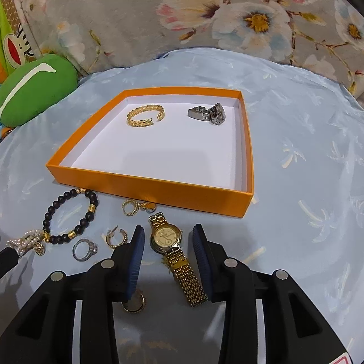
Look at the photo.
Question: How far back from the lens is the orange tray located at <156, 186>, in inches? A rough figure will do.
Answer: around 5in

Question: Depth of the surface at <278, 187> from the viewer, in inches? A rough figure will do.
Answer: around 6in

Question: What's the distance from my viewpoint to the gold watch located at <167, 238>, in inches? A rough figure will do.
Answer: around 5in

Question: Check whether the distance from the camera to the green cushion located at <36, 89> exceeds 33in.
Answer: nope

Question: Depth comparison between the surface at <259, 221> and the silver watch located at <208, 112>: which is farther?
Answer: the silver watch located at <208, 112>

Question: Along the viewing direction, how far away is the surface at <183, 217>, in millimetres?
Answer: around 138mm

